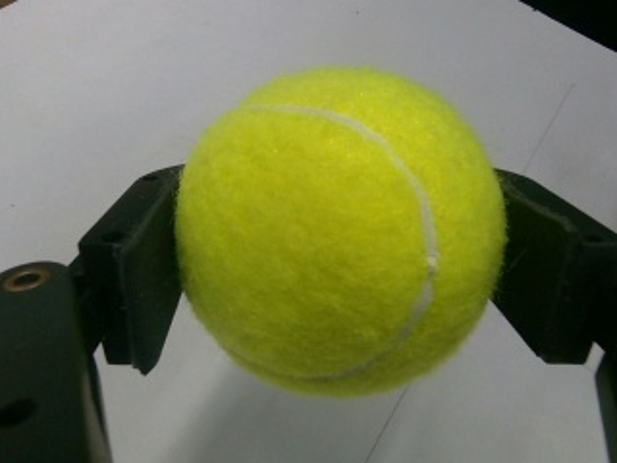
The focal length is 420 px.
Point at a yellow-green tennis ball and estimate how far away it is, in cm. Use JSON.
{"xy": [340, 218], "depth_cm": 7.2}
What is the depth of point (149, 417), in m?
0.159
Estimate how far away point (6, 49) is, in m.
0.230
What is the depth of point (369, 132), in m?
0.074
